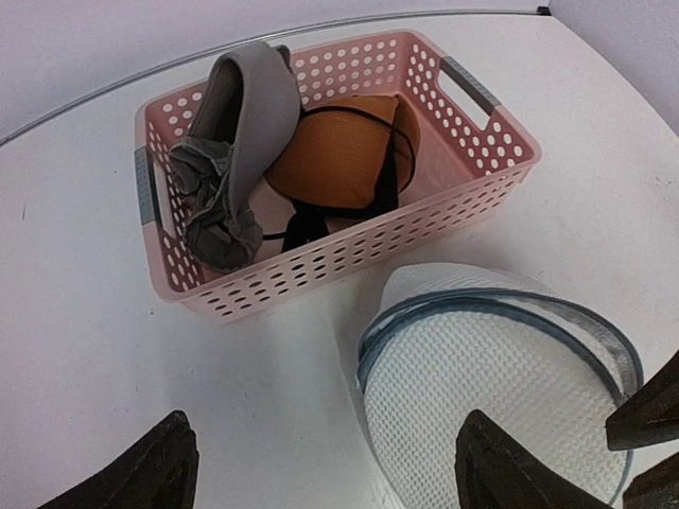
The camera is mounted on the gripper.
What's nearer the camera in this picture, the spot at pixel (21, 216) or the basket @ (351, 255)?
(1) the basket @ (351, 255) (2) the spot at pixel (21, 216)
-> 1
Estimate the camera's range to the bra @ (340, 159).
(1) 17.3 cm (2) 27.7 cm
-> 2
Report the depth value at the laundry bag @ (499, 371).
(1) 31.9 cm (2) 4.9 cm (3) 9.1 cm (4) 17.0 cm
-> 4
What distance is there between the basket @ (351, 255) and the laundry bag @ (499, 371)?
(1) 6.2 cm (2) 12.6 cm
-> 2
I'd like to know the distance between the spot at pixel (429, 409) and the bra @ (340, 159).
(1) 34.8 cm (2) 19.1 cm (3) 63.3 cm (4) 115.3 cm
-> 2
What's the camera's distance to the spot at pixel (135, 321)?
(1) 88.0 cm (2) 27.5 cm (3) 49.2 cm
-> 2
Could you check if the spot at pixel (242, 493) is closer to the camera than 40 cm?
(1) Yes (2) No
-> 1
